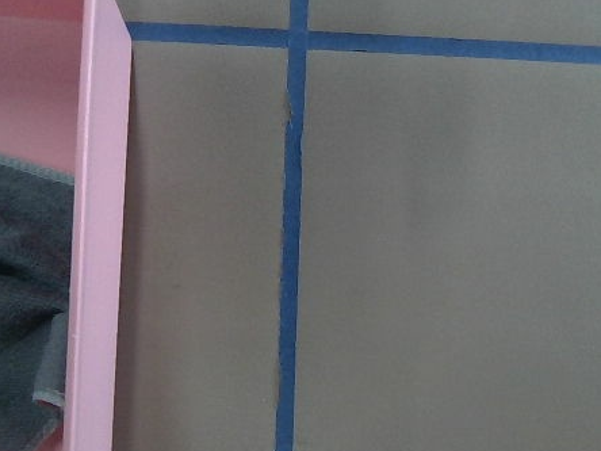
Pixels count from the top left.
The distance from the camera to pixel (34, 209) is 13 inches.
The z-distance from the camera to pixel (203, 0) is 14 inches.
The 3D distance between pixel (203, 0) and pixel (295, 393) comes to 9 inches.
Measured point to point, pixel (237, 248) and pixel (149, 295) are 2 inches apart.
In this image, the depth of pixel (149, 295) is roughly 14 inches.
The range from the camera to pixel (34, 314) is 12 inches.
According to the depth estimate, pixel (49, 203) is 13 inches from the camera.
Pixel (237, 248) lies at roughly 14 inches from the camera.
